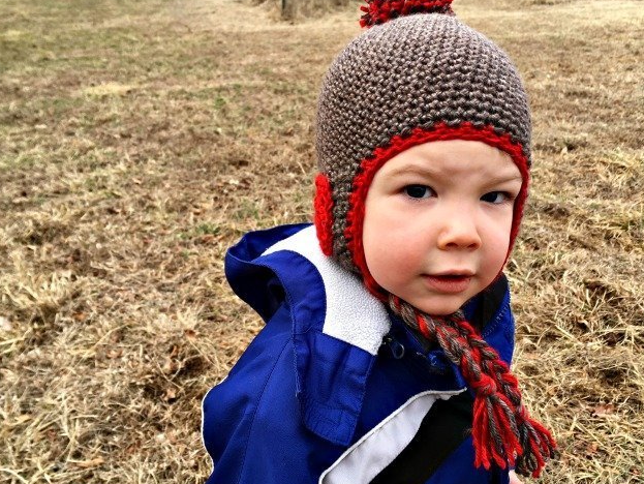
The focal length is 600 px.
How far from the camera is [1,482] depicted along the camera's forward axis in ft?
6.24

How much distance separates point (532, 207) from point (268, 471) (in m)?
2.74

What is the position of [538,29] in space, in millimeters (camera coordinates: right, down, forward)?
(3291, -3236, 8925)

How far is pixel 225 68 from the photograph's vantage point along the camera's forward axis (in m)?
6.77

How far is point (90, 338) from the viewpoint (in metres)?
2.46

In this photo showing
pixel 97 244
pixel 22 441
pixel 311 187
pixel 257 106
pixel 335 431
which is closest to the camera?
pixel 335 431

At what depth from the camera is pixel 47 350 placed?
2.40 meters

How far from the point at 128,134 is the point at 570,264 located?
10.9ft

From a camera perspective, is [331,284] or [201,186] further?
[201,186]

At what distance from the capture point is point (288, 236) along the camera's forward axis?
146cm

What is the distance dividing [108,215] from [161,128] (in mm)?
1525

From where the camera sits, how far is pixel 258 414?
3.38 feet

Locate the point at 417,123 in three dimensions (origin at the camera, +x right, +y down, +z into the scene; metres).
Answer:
(0.15, -0.19, 0.95)

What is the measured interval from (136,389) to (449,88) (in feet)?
5.72

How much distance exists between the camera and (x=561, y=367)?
2273mm

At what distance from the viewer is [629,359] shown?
2.26 metres

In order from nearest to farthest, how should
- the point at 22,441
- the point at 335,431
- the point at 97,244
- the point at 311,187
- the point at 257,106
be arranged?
the point at 335,431 → the point at 22,441 → the point at 97,244 → the point at 311,187 → the point at 257,106

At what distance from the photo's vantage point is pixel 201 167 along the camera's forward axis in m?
4.01

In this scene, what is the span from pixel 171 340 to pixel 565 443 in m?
1.53

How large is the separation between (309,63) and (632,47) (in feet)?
13.2

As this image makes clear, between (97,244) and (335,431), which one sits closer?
(335,431)

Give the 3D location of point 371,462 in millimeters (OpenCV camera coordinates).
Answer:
(89, 395, 1069)

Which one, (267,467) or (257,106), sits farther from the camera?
(257,106)
